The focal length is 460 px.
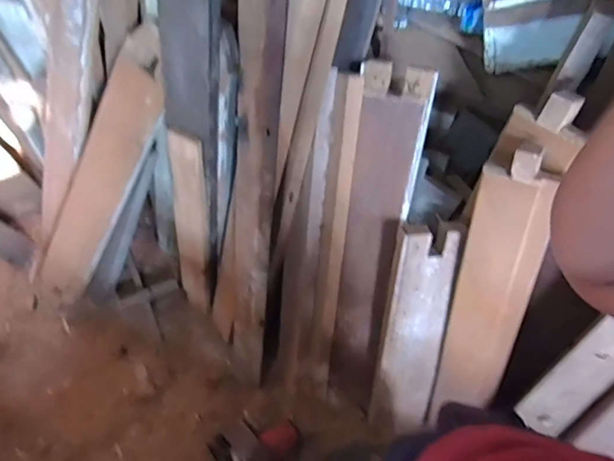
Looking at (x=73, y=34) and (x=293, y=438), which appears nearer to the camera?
(x=73, y=34)

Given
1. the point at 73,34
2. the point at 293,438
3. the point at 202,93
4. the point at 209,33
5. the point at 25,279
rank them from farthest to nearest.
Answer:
1. the point at 25,279
2. the point at 293,438
3. the point at 73,34
4. the point at 202,93
5. the point at 209,33

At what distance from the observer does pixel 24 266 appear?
4.889ft

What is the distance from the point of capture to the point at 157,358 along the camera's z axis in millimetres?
1384

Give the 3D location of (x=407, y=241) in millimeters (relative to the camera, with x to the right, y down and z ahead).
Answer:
(207, 23, 962)

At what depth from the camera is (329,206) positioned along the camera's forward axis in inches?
40.33

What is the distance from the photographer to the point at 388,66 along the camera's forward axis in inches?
35.63

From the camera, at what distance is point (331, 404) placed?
125.3 cm

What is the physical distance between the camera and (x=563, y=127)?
787mm

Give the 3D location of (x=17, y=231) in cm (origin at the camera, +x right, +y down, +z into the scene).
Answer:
(-94.5, 0.3, 147.1)

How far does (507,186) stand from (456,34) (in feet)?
1.341

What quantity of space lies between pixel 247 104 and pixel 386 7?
1.264 feet

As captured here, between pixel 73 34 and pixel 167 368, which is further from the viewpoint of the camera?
pixel 167 368

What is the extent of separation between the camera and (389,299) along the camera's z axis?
1045 millimetres

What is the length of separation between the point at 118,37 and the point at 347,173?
59.2 centimetres

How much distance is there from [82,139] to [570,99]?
3.561 feet

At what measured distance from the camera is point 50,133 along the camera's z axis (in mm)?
1239

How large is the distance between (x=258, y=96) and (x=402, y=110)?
282 mm

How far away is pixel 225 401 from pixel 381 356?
1.673 ft

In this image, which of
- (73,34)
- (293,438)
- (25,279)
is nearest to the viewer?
(73,34)

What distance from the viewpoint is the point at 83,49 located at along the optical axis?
1.025 m

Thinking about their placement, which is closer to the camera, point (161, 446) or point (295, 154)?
point (295, 154)

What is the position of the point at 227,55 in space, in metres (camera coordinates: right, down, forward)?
(-0.151, -0.329, 0.863)
